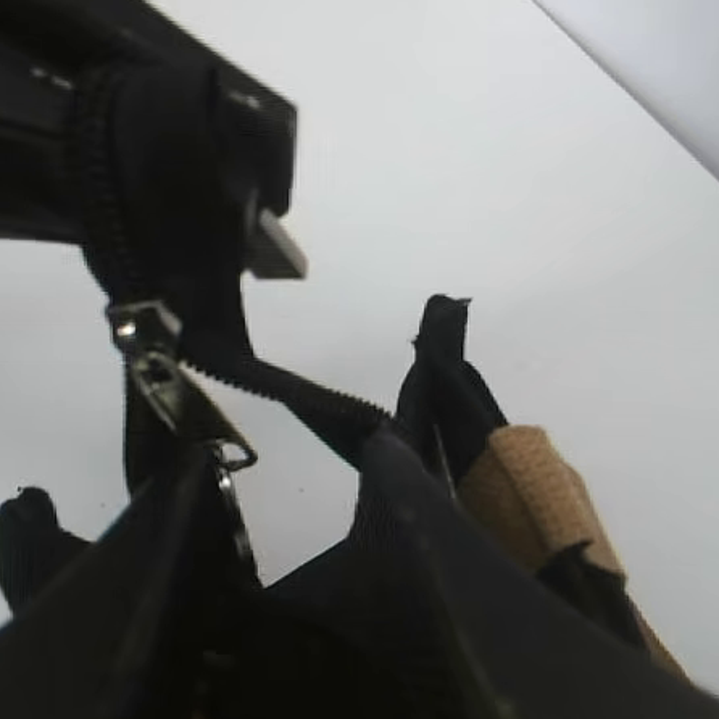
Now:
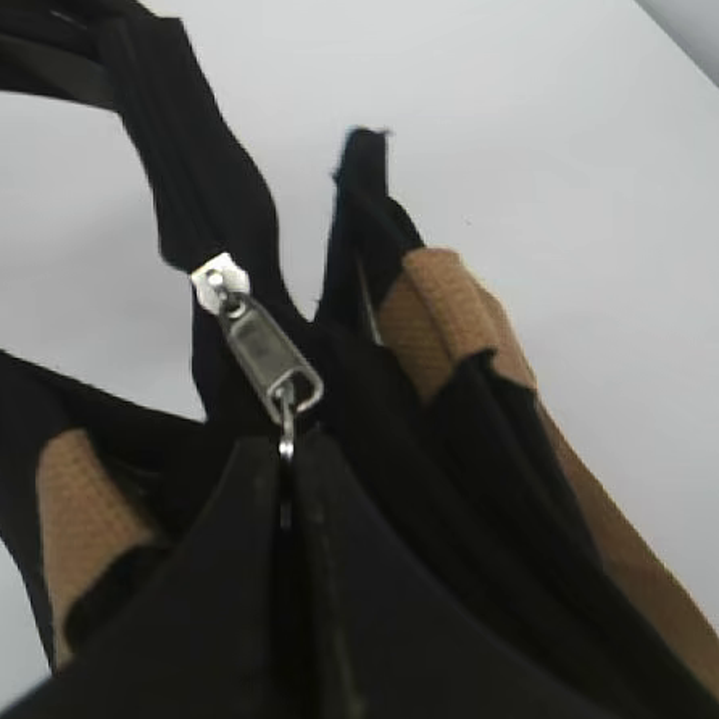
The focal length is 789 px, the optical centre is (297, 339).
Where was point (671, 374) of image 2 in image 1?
out of view
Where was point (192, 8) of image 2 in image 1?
hidden
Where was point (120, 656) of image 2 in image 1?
on the gripper
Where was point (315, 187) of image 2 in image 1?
[364, 319]
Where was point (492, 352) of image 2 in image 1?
[587, 542]
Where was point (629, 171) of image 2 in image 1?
[684, 312]
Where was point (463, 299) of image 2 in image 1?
[556, 482]
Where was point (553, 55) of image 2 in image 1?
[602, 195]
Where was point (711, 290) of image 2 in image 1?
out of view
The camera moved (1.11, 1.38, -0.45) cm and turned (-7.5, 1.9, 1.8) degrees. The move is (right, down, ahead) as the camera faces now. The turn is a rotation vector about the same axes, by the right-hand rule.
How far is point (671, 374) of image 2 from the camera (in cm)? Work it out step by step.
In image 1: out of view, so can't triangulate
Depth by eye: about 35.4 cm
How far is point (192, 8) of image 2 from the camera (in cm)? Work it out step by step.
In image 1: hidden, so can't triangulate
Depth by eye: about 46.8 cm
